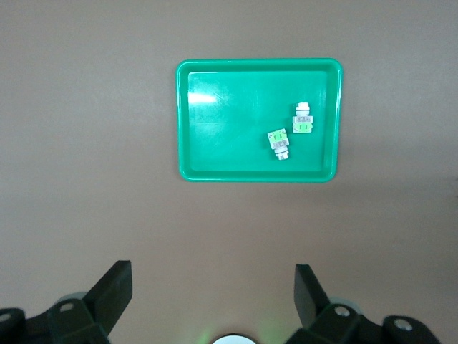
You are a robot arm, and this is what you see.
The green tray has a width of 13.2 inches.
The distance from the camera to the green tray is 23.4 inches.
